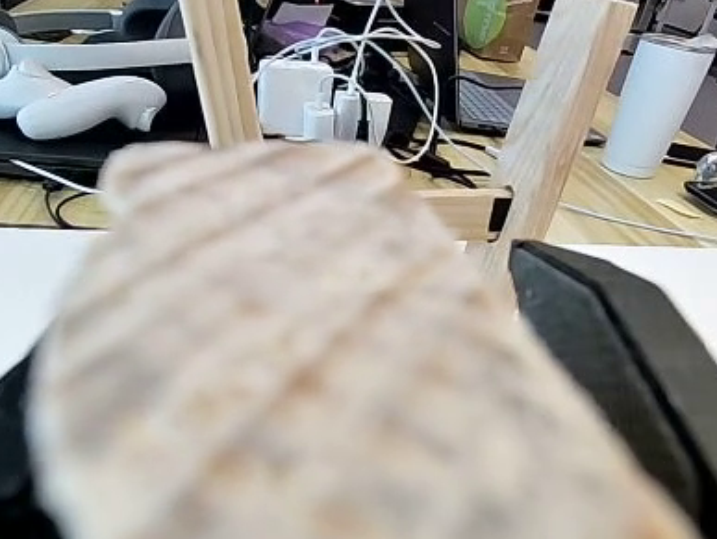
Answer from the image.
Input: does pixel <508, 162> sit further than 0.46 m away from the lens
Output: No
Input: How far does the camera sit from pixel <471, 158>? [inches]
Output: The depth is 28.2 in.
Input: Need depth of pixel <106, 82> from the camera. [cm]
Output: 52.1 cm or so.
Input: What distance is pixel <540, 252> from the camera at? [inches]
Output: Looks like 3.0 in.
